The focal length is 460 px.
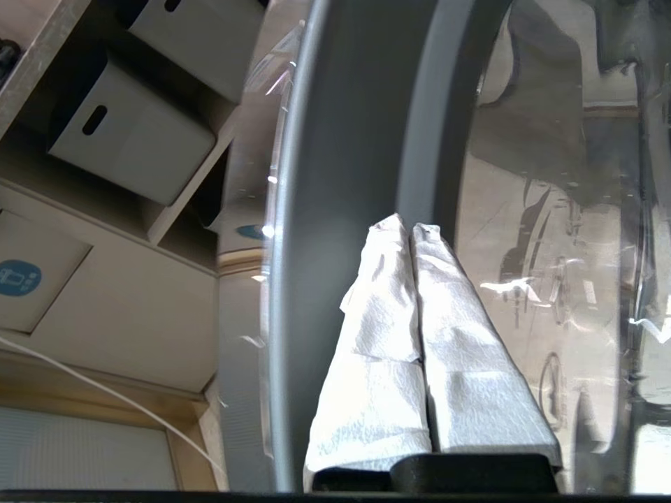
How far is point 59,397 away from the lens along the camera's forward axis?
119.5cm

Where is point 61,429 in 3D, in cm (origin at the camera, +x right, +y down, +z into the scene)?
(-67.0, 43.8, 114.8)

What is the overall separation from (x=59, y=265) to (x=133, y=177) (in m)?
0.279

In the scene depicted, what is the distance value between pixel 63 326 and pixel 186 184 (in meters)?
0.488

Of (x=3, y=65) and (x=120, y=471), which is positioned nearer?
(x=3, y=65)

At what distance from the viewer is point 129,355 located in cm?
129.1

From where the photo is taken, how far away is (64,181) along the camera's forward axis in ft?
3.509

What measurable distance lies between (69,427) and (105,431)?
0.279 ft

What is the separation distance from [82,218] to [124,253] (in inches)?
4.86

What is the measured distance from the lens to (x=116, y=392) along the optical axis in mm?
1274

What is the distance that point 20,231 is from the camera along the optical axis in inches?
39.84

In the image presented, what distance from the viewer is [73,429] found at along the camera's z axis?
1168mm

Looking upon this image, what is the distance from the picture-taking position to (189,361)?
136.3 centimetres

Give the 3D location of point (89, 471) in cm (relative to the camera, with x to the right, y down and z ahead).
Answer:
(-58.3, 52.3, 110.9)

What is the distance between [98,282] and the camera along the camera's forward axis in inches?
44.87

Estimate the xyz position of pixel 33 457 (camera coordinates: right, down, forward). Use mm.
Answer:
(-678, 465, 1060)

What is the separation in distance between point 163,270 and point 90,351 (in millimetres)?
320

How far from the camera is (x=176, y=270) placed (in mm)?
1180

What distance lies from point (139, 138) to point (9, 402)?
70.6 centimetres
